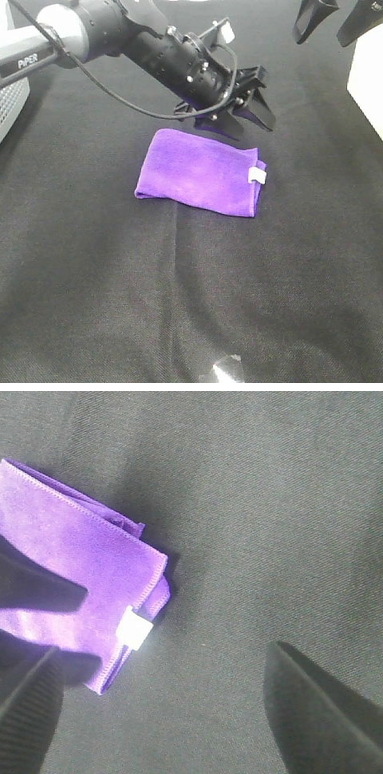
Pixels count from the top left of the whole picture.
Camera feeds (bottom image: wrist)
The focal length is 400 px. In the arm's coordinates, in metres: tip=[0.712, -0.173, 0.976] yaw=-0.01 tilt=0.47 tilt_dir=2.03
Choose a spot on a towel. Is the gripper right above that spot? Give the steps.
Towel: pixel (66, 565)
Spot straight below the gripper: (213, 621)
Offset right in the picture ~ -0.123 m
Offset up in the picture ~ 0.046 m
Picture right, in the arm's axes = (cos(yaw), sin(yaw)) = (cos(-0.01), sin(-0.01)) = (1.000, -0.010)
Picture up, in the arm's axes = (-sin(yaw), cos(yaw)) = (0.010, 1.000)
Move = offset right * picture right + offset up * picture up = -0.123 * (1.000, -0.010) + 0.046 * (0.010, 1.000) = (-0.123, 0.047) m
Target = tip + move = (0.712, -0.173) + (-0.123, 0.047) = (0.589, -0.126) m
Distance to move = sqrt((-0.123)**2 + 0.047**2) = 0.132 m
Lined up (within 0.02 m)? 0.132 >= 0.02, so no
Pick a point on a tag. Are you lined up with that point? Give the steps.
Tag: pixel (137, 628)
Spot straight below the gripper: (213, 621)
Offset right in the picture ~ -0.063 m
Offset up in the picture ~ -0.007 m
Picture right, in the arm's axes = (cos(yaw), sin(yaw)) = (cos(-0.01), sin(-0.01)) = (1.000, -0.010)
Picture up, in the arm's axes = (-sin(yaw), cos(yaw)) = (0.010, 1.000)
Move = offset right * picture right + offset up * picture up = -0.063 * (1.000, -0.010) + (-0.007) * (0.010, 1.000) = (-0.063, -0.006) m
Target = tip + move = (0.712, -0.173) + (-0.063, -0.006) = (0.649, -0.179) m
Distance to move = sqrt((-0.063)**2 + (-0.006)**2) = 0.063 m
Lined up (within 0.02 m)? 0.063 >= 0.02, so no
